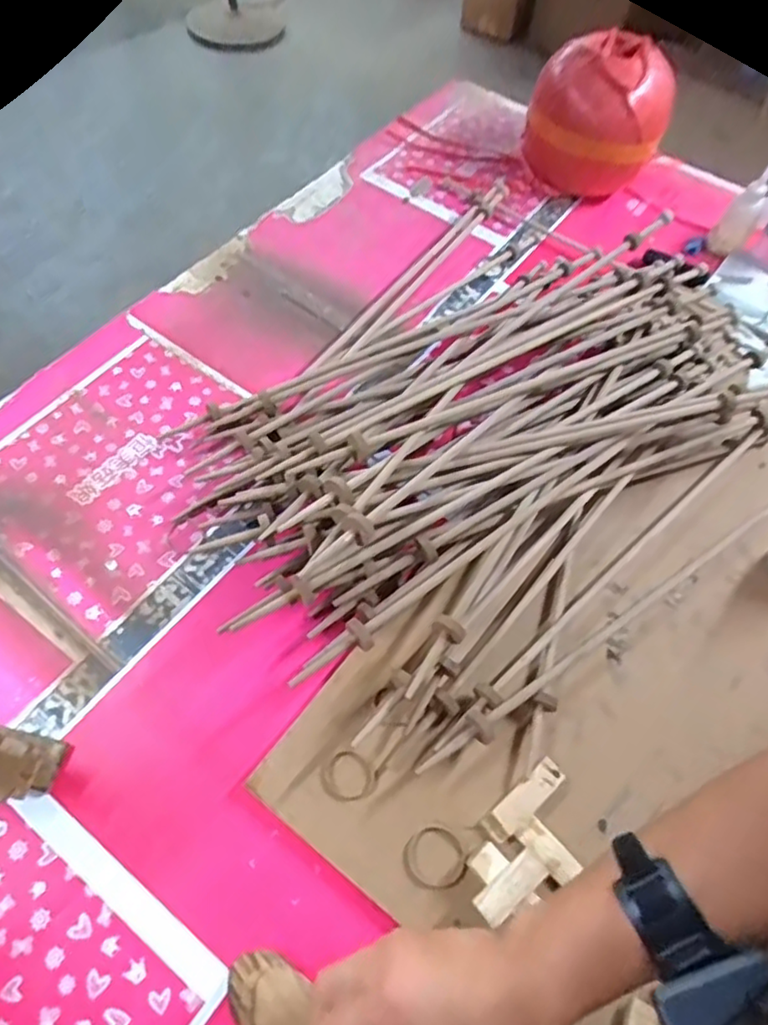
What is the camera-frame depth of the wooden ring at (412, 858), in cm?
61.8
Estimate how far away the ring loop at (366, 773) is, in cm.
65.0
